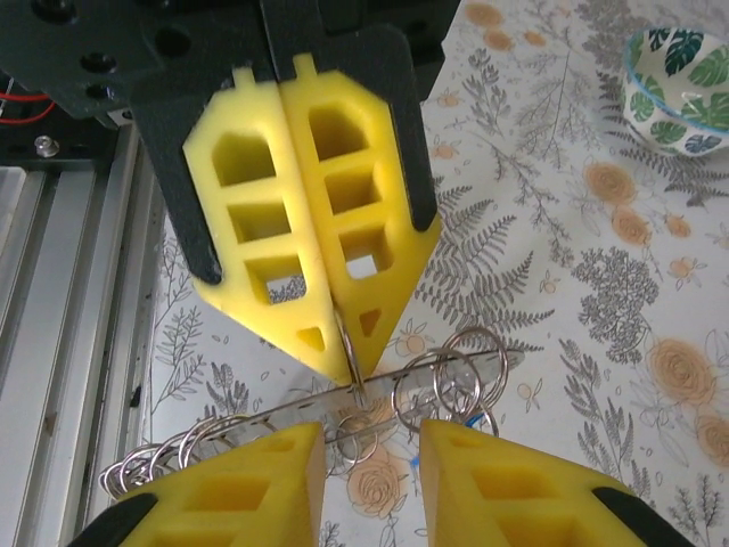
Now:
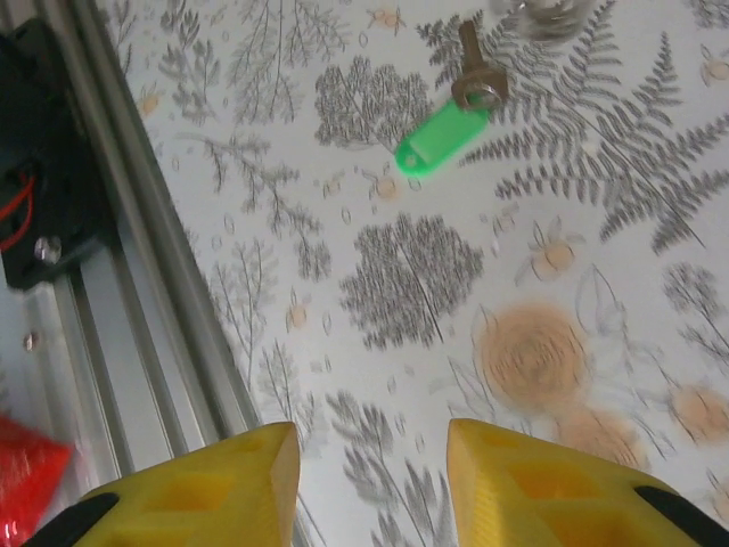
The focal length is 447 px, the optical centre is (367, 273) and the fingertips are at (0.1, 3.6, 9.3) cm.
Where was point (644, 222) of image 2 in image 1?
[470, 348]
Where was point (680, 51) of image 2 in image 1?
[535, 265]
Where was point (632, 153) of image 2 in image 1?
[485, 307]
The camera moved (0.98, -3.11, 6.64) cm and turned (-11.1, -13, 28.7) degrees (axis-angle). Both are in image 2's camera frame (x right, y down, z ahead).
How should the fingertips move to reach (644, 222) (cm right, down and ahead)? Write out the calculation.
Match in image 1: (470, 348)
Lens distortion: small
Corrected for the turn = (470, 348) rotated by (11.1, 13, -28.7) degrees = (584, 177)
Parallax in x = 584 − 644 = -60 px
Pixels from centre = 584 − 367 = 217 px
Depth = (focal length × move right − pixels from centre × move ahead) / parallax = (447 × 0.98 − 217 × 6.64) / (-60) = (438.06 − 1440.88) / (-60) = -1002.82 / (-60) = 16.7 cm
Right of the camera ≈ 10.5 cm
Down from the camera ≈ -1.9 cm
From the fingertips = (right, down, depth) − fingertips = (10.5, -1.9, 16.7) − (0.1, 3.6, 9.3) = (10.4, -5.5, 7.4) cm
Is that point where the fingertips would close? no
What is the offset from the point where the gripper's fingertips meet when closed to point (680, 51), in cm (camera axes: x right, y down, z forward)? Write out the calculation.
Match in image 1: (535, 265)
Lens distortion: small
Corrected for the turn = (535, 265) rotated by (11.1, 13, -28.7) degrees = (617, 52)
Parallax in x = 617 − 680 = -63 px
Pixels from centre = 617 − 367 = 250 px
Depth = (focal length × move right − pixels from centre × move ahead) / parallax = (447 × 0.98 − 250 × 6.64) / (-63) = (438.06 − 1660) / (-63) = -1221.94 / (-63) = 19.4 cm
Right of the camera ≈ 13.8 cm
Down from the camera ≈ -9.8 cm
From the fingertips = (right, down, depth) − fingertips = (13.8, -9.8, 19.4) − (0.1, 3.6, 9.3) = (13.7, -13.4, 10.1) cm
Is that point where the fingertips would close? no
